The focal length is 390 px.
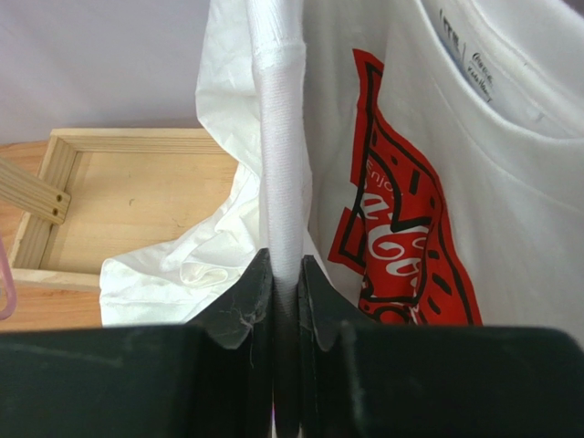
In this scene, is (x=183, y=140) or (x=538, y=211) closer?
(x=538, y=211)

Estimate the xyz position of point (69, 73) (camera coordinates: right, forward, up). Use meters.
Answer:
(-0.297, 0.520, 0.195)

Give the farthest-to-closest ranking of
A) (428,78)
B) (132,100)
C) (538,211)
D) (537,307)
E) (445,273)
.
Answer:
(132,100), (445,273), (428,78), (537,307), (538,211)

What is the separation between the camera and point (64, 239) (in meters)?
0.588

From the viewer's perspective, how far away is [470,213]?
0.199 metres

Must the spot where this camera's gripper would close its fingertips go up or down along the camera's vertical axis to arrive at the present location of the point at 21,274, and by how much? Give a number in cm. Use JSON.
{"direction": "down", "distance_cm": 5.8}

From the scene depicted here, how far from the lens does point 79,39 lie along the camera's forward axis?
1.536 ft

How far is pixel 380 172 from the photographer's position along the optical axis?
314mm

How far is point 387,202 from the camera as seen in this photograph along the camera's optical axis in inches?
12.92

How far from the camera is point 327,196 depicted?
0.450 metres

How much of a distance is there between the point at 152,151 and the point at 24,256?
23.5cm

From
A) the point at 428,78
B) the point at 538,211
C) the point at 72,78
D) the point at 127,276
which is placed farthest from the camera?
the point at 72,78

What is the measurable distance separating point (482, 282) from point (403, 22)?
0.477 ft

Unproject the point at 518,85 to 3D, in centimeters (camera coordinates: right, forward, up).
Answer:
(7.9, 13.5, 4.6)

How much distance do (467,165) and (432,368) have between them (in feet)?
0.570

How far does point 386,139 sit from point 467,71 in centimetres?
11.8

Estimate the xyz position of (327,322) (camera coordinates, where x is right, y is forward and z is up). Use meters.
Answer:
(0.007, 0.082, -0.022)

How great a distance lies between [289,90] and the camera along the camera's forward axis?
0.327 ft

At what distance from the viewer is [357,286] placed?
456 millimetres

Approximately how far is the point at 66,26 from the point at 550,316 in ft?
1.766

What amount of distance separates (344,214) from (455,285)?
0.219 meters

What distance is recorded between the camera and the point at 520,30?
12.9 cm

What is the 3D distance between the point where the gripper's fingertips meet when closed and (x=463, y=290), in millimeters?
135

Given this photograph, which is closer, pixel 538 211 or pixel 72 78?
pixel 538 211

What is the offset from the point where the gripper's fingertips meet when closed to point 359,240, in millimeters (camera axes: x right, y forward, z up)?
(79, 301, -8)

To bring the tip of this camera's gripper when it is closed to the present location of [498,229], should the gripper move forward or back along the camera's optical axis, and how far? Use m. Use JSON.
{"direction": "forward", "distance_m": 0.024}

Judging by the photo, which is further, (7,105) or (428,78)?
(7,105)
